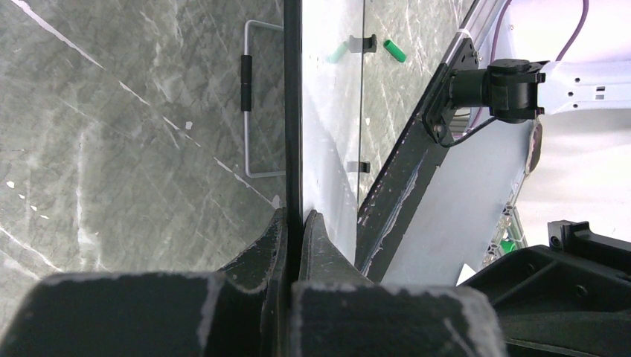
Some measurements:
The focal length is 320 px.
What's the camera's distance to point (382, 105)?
Point (382, 105) sits about 45.8 centimetres away.

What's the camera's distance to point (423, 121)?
Point (423, 121) sits about 52.6 centimetres away.

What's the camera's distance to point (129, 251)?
Point (129, 251) sits about 26.9 centimetres away.

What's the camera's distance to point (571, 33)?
Point (571, 33) sits about 67.1 centimetres away.

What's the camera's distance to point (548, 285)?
Point (548, 285) sits about 15.8 centimetres away.

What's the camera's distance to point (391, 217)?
Point (391, 217) sits about 50.8 centimetres away.

